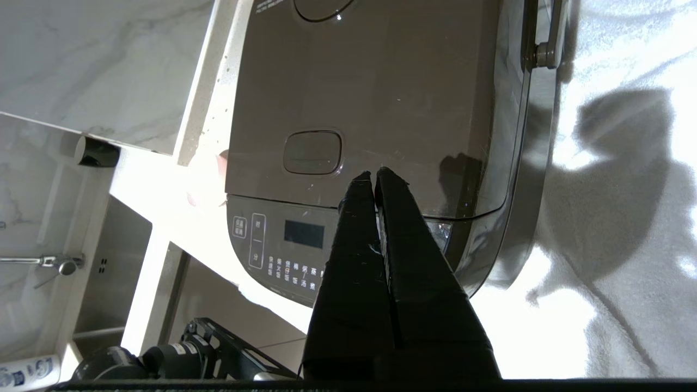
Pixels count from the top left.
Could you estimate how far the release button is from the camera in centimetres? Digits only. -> 26.3
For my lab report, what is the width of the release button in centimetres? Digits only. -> 3.4
